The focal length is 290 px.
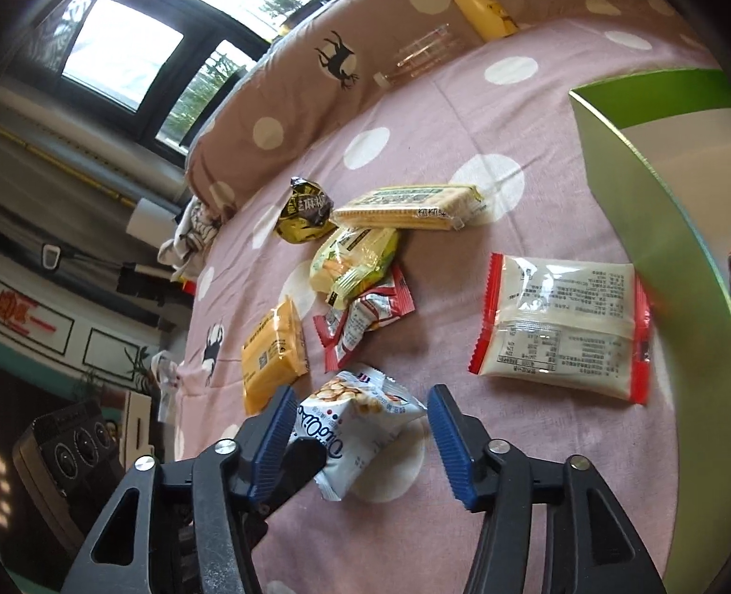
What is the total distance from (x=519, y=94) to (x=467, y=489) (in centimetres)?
30.7

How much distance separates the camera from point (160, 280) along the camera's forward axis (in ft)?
3.757

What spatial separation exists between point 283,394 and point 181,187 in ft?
4.525

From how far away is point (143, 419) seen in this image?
4.754ft

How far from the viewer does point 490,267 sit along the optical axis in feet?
0.523

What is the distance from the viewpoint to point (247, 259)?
41.4cm

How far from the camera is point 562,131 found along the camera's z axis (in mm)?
160

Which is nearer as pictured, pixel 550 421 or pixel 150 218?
pixel 550 421

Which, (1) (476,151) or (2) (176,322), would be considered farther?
(2) (176,322)

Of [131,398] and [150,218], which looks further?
[131,398]

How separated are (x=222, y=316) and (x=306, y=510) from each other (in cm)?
31.4

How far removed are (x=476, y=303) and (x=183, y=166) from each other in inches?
57.35

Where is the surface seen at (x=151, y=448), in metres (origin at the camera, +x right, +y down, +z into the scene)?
(-1.460, 0.999, 1.379)

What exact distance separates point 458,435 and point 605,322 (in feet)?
0.302

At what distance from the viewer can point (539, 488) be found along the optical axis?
57 millimetres

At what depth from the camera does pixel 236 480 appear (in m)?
0.065

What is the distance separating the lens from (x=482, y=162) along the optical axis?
0.202 m

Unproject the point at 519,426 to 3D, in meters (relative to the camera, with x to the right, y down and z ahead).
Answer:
(0.077, 0.063, 0.119)

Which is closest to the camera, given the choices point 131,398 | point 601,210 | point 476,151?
point 601,210

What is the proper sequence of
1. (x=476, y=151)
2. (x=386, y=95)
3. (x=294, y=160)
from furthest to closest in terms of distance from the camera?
(x=294, y=160) → (x=386, y=95) → (x=476, y=151)

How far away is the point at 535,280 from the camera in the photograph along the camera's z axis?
0.133 meters

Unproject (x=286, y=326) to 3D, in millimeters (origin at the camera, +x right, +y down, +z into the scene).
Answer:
(-69, 25, 245)

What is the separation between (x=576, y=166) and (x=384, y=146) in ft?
0.701
